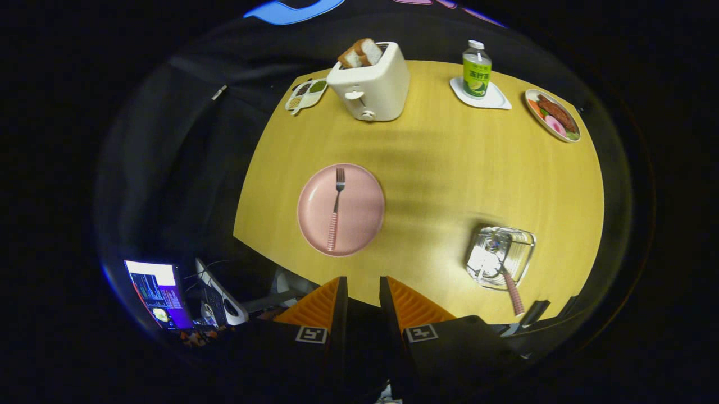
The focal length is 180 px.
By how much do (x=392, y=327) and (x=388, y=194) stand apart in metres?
0.31

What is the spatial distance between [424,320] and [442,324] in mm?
14

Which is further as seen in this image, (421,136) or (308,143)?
(308,143)

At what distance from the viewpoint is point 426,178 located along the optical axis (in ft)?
1.12

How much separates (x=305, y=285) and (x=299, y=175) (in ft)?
4.03

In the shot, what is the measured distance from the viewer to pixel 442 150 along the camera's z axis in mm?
335

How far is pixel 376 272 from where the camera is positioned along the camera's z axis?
35.9 centimetres

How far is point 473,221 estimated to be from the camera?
0.30m

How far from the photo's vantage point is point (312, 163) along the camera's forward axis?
451mm

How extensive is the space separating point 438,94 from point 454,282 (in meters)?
0.50

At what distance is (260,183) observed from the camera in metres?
0.52

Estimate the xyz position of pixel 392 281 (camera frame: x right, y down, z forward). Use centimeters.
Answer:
(2.1, 6.3, 12.9)

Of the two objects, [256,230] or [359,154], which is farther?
[256,230]

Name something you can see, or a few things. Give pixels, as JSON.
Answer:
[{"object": "bottle", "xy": [476, 70]}]

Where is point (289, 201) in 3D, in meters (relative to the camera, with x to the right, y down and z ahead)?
(-0.200, -0.024, 0.462)

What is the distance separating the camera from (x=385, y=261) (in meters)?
0.35

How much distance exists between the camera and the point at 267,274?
4.166 ft

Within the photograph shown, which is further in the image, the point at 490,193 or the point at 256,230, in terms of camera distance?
the point at 256,230
